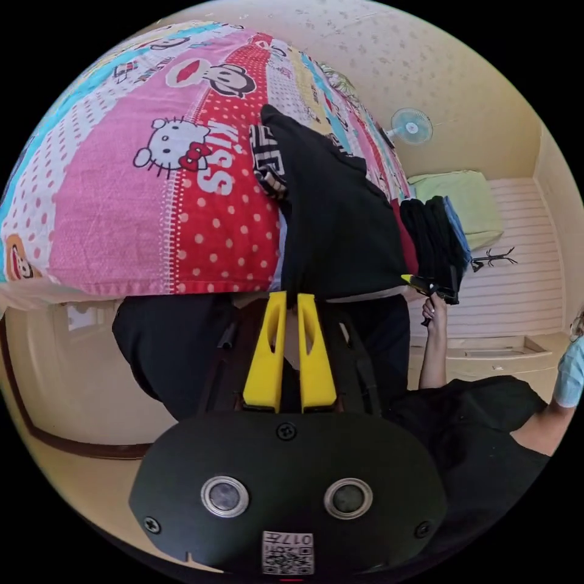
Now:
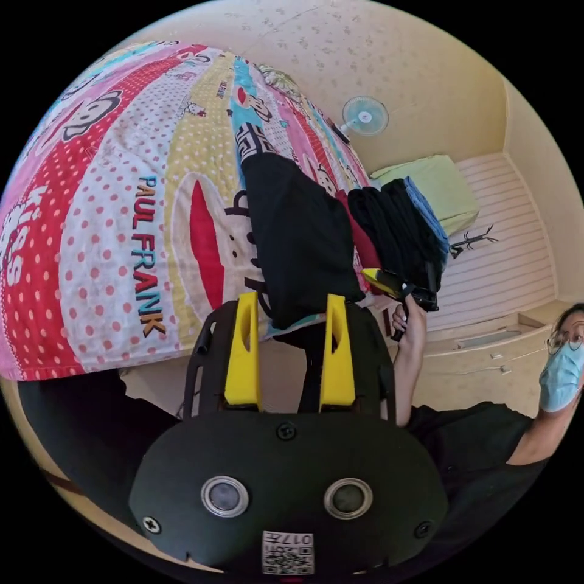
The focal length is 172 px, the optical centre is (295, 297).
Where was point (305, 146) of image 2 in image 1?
[370, 156]
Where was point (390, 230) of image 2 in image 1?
[428, 237]
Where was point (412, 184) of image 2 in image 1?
[449, 203]
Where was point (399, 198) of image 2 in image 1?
[438, 213]
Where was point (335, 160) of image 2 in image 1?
[387, 168]
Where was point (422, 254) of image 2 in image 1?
[449, 260]
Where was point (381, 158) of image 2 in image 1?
[420, 163]
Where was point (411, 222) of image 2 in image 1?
[445, 234]
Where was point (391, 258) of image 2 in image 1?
[426, 259]
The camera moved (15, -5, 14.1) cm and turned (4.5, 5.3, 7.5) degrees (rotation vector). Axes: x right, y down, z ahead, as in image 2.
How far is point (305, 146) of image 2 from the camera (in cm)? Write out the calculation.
Match in image 1: (370, 156)
Lens distortion: too large to triangulate
Depth ≈ 45.4 cm
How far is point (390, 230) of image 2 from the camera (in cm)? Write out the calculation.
Match in image 1: (428, 237)
Lens distortion: too large to triangulate
Depth ≈ 45.9 cm
